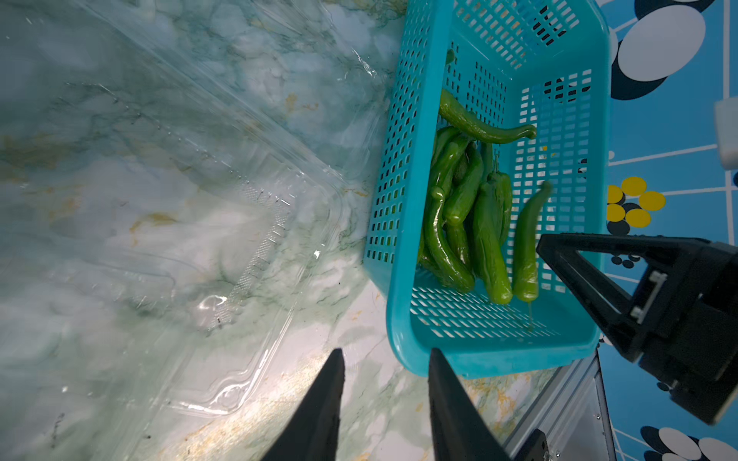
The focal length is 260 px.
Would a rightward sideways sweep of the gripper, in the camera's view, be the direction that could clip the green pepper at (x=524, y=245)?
Yes
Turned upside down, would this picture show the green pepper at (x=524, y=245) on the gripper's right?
No
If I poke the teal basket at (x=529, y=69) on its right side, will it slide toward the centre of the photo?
Yes
